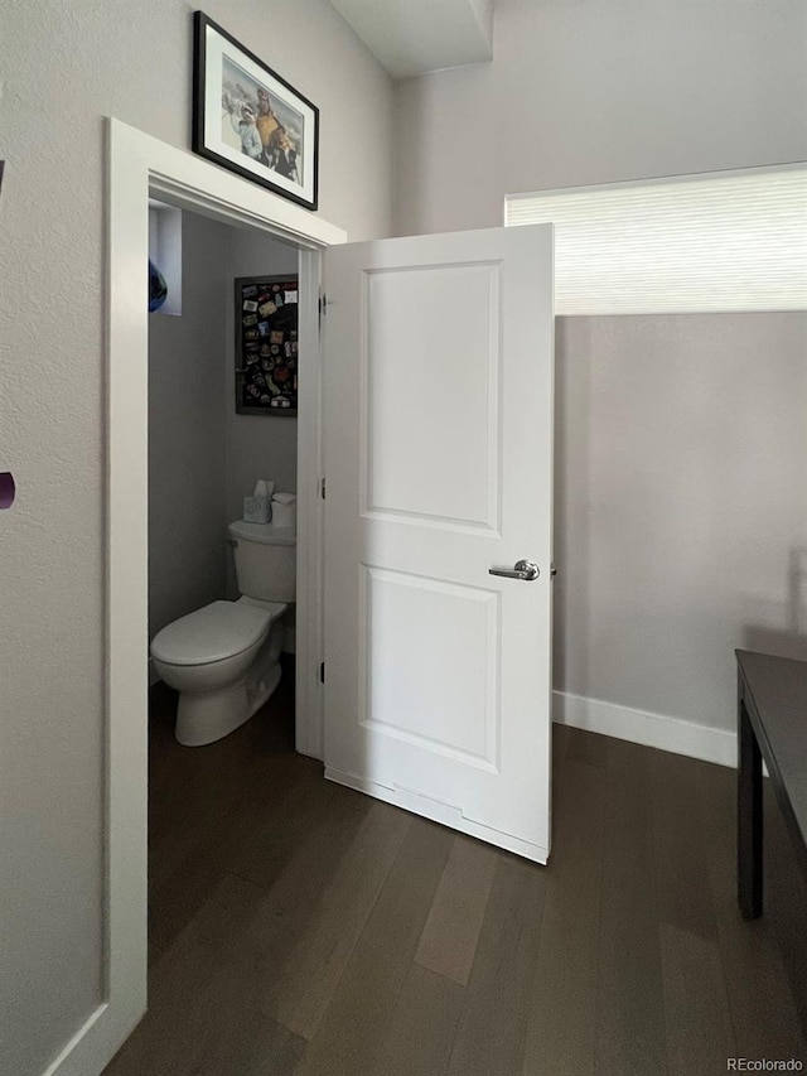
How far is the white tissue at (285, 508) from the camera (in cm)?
289.3
